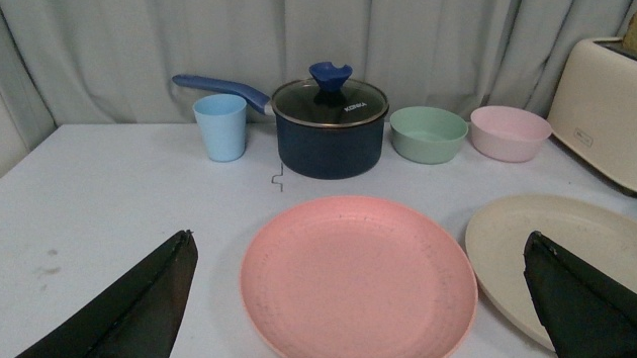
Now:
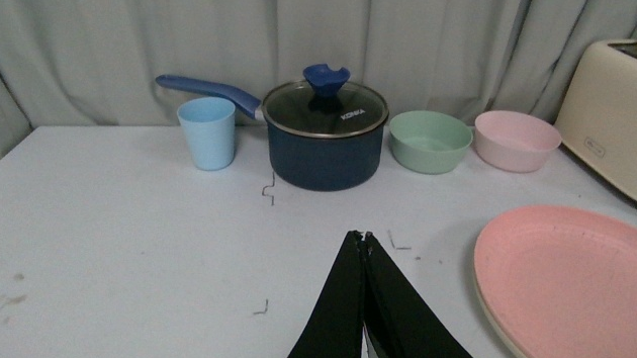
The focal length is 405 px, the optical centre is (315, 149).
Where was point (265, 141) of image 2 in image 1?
[274, 136]
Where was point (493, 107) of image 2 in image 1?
[489, 103]
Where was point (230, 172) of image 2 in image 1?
[241, 163]
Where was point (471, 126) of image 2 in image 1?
[468, 121]
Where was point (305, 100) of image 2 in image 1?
[311, 95]
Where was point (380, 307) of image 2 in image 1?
on the gripper
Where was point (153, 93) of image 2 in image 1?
[169, 92]
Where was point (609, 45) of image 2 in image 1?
[594, 42]
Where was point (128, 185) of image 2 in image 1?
[148, 175]
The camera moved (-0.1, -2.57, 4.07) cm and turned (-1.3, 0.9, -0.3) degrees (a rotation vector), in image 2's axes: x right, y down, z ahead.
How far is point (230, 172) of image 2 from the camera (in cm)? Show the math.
Match in image 1: (241, 163)
Lens distortion: small
Without the rotation = (241, 163) rotated by (1.3, -0.9, 0.3) degrees = (234, 153)
Parallax in y = 153 - 172 = -19 px
Pixels from centre = 153 - 149 = 4 px
Depth = (focal length * move down - pixels from centre * move ahead) / parallax = (405 * (-2.57) - 4 * 4.07) / (-19) = (-1040.85 - 16.28) / (-19) = -1057.13 / (-19) = 55.6 cm
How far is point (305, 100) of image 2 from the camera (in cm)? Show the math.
Match in image 1: (311, 95)
Lens distortion: small
Without the rotation = (311, 95) rotated by (1.3, -0.9, 0.3) degrees = (305, 86)
Parallax in y = 86 - 100 = -14 px
Pixels from centre = 86 - 149 = -63 px
Depth = (focal length * move down - pixels from centre * move ahead) / parallax = (405 * (-2.57) - (-63) * 4.07) / (-14) = (-1040.85 - (-256.41)) / (-14) = -784.44 / (-14) = 56.0 cm
